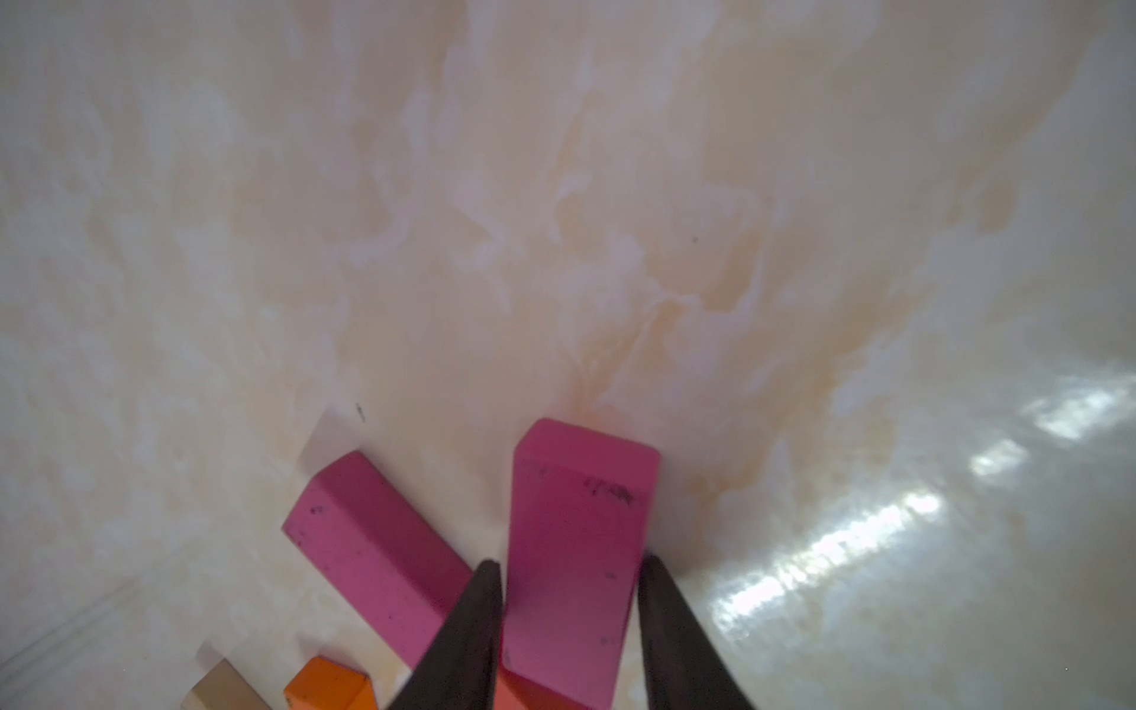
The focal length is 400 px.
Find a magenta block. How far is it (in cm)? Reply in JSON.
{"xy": [586, 477], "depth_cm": 7.6}
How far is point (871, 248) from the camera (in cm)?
6.3
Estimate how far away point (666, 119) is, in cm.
6.7
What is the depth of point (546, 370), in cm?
8.8
